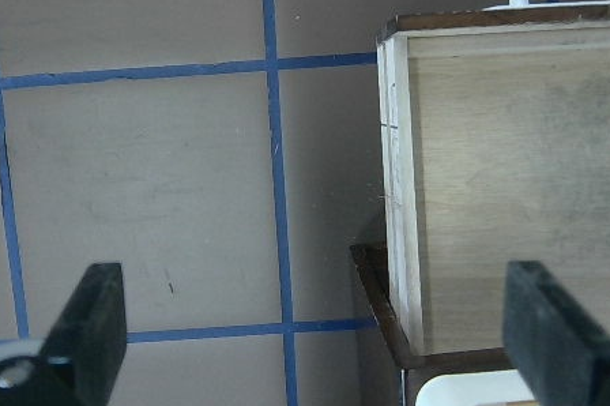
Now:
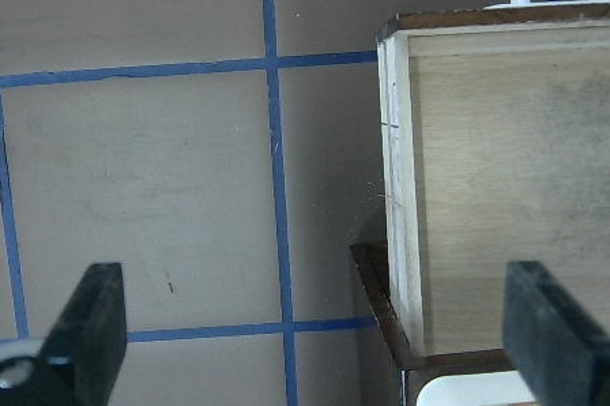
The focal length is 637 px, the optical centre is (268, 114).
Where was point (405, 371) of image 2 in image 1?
[404, 370]
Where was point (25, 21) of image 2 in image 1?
[26, 22]
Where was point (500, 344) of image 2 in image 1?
[500, 343]
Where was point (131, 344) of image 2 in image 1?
[131, 344]
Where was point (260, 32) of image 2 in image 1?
[260, 33]
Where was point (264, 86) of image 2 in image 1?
[265, 87]
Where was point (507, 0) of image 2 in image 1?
[505, 2]
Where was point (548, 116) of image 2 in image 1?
[546, 117]
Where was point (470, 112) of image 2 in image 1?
[469, 113]
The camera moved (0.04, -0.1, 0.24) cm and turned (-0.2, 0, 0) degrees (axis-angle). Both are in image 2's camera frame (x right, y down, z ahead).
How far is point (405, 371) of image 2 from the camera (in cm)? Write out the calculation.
Match in image 1: (404, 370)
Lens distortion: small
Without the rotation = (404, 370) rotated by (0.2, 0, 0) degrees = (404, 367)
Parallax in y = 367 − 371 = -4 px, too small to triangulate
Depth ≈ 36.2 cm
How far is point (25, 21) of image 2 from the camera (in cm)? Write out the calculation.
Match in image 1: (26, 22)
Lens distortion: small
Without the rotation = (26, 22) rotated by (0.2, 0, 0) degrees = (26, 20)
Parallax in x = 26 − 25 = 1 px, too small to triangulate
Depth ≈ 53.8 cm
